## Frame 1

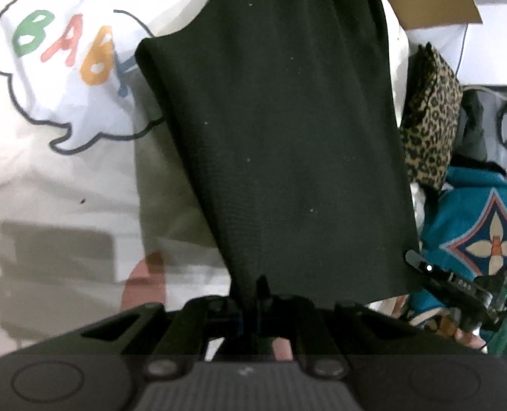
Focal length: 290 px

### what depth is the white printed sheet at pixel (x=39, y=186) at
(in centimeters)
approximately 15cm

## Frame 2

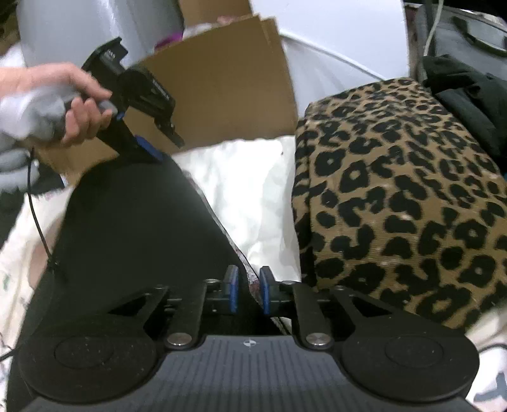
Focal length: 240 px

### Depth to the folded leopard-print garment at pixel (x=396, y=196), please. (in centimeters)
approximately 13cm

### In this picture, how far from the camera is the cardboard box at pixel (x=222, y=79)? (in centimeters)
approximately 33cm

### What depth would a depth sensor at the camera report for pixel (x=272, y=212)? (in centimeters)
approximately 25cm

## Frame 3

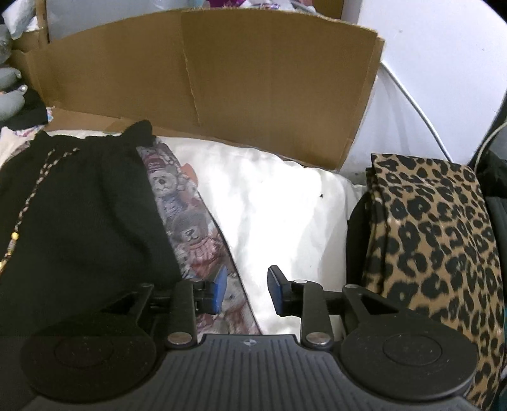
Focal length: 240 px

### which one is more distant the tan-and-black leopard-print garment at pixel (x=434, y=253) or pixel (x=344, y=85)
pixel (x=344, y=85)

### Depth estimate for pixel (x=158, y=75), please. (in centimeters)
approximately 31cm

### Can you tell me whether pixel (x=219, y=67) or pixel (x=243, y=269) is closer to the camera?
pixel (x=243, y=269)

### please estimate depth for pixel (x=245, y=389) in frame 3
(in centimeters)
approximately 4cm

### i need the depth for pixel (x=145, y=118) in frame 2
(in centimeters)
approximately 43cm

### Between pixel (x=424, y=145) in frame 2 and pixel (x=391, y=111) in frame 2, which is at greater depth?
pixel (x=391, y=111) in frame 2

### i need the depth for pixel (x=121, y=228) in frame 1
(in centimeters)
approximately 19cm

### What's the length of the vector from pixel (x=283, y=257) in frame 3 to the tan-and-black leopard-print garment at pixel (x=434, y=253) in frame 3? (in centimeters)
approximately 14cm

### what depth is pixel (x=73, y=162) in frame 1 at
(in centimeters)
approximately 16cm

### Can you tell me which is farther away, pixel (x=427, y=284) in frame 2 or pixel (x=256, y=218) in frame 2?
pixel (x=256, y=218) in frame 2

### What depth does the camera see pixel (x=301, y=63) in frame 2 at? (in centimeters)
approximately 31cm

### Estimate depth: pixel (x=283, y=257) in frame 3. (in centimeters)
approximately 23cm

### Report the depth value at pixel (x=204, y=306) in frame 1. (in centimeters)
approximately 10cm

